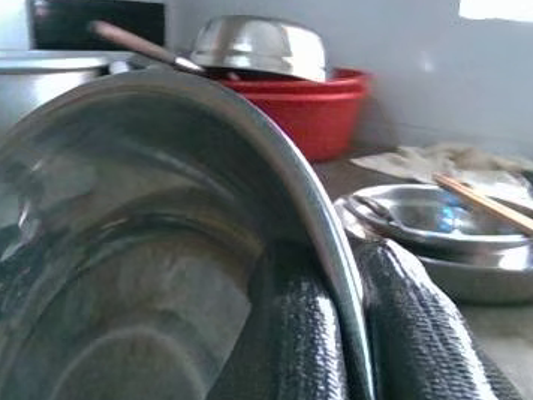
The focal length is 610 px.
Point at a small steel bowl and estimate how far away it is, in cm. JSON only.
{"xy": [240, 42], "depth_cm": 79.0}
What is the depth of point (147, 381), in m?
0.150
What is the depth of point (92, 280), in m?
0.163
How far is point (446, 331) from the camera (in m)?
0.068
